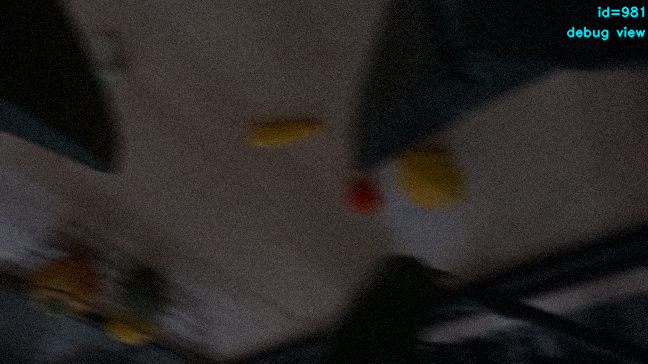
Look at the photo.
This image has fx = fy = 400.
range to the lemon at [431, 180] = 0.385 m.
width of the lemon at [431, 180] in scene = 0.059 m.
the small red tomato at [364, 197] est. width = 0.036 m.
